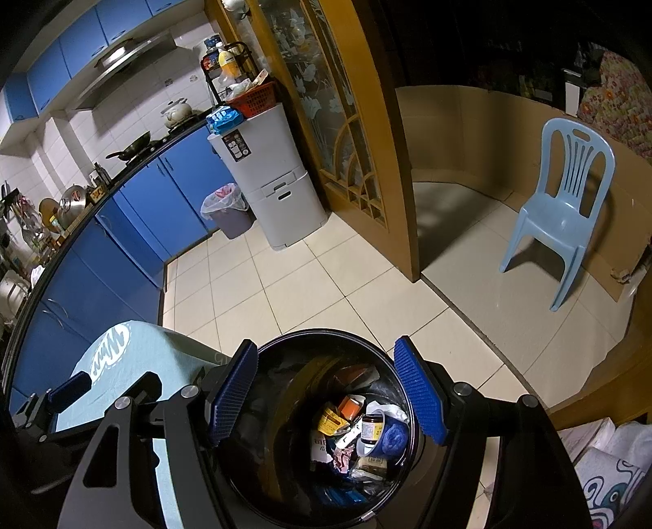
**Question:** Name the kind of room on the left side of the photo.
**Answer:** a kitchen

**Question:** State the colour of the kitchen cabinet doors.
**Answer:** blue

**Question:** Okay, the spot near (216, 203) versus the spot near (285, 346): which one's closer to the camera?
**Answer:** spot near (285, 346)

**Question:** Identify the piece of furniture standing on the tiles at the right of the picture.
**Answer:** a plastic chair

**Question:** Please report the distance between the lens and the spot at (472, 257). I need it in m. Number only.
**Answer:** 0.884

**Question:** Estimate the distance between the camera and the spot near (163, 358). I need it in m. Number only.
**Answer:** 0.274

**Question:** Work out how far the spot at (196, 304) is from the camera's viewpoint. I need it in m. Number only.
**Answer:** 1.273

